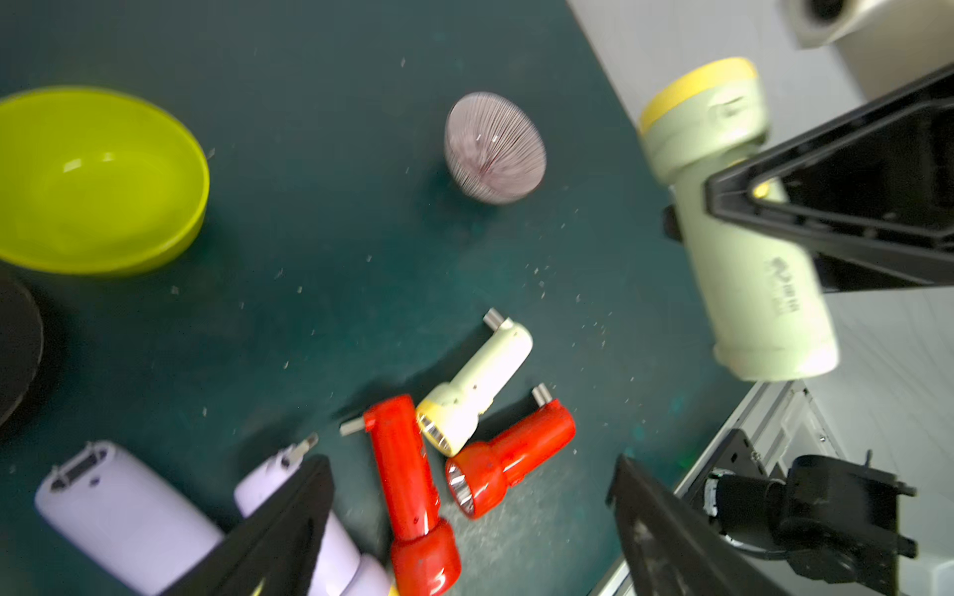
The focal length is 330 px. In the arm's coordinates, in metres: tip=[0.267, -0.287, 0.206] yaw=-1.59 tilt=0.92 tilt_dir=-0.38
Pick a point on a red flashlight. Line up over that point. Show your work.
Red flashlight: pixel (425, 559)
Going straight down, the gripper lands at: (371, 446)
Gap right in the image ~ 0.039 m
Gap up in the image ~ -0.065 m
Image right, in the arm's axes = (cos(yaw), sin(yaw)) = (cos(-1.59), sin(-1.59)) = (-0.019, -1.000)
Image up, in the arm's axes = (-sin(yaw), cos(yaw)) = (1.000, -0.019)
Move = gap right * image right + gap up * image up = 0.039 * (-0.019, -1.000) + (-0.065) * (1.000, -0.019) = (-0.066, -0.038) m
Goal = tip + move = (0.267, -0.287) + (-0.066, -0.038) = (0.201, -0.325) m
Length of the move = sqrt((-0.066)**2 + (-0.038)**2) = 0.076 m
Lined up before the move (within 0.02 m)? 0.076 >= 0.02, so no
